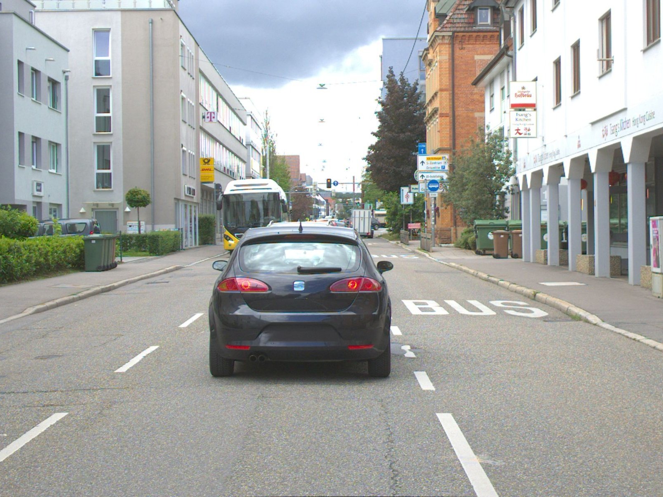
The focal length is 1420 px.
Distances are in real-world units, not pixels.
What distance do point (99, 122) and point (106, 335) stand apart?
51.8 m

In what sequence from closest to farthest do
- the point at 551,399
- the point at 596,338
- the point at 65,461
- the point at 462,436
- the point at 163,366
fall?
1. the point at 65,461
2. the point at 462,436
3. the point at 551,399
4. the point at 163,366
5. the point at 596,338

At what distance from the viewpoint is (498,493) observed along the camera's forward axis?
793cm

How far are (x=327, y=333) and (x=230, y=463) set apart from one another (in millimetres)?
3972

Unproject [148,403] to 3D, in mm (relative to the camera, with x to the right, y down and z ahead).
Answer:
(-1525, 1283, 11826)

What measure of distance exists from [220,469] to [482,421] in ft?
9.15

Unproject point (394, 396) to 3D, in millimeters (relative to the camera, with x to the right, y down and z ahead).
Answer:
(542, 1261, 12203)

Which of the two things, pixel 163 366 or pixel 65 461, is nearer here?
pixel 65 461

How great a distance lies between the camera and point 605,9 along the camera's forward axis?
108ft

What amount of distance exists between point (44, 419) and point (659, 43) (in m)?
19.2

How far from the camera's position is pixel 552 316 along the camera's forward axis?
22.7m

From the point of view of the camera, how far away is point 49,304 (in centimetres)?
2525

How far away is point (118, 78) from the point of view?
229 ft

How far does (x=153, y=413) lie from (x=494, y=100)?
223ft

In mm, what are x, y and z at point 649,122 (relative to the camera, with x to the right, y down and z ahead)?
(6356, -2489, 28247)

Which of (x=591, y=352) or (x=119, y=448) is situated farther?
(x=591, y=352)

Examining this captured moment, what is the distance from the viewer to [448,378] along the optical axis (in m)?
13.6

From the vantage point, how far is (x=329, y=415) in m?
11.0

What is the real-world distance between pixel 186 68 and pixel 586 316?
163 feet

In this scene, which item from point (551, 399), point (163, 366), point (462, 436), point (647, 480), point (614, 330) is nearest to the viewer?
point (647, 480)

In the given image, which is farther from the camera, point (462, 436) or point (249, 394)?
point (249, 394)

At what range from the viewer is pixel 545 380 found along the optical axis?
1339 cm

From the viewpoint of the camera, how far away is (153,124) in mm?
69754
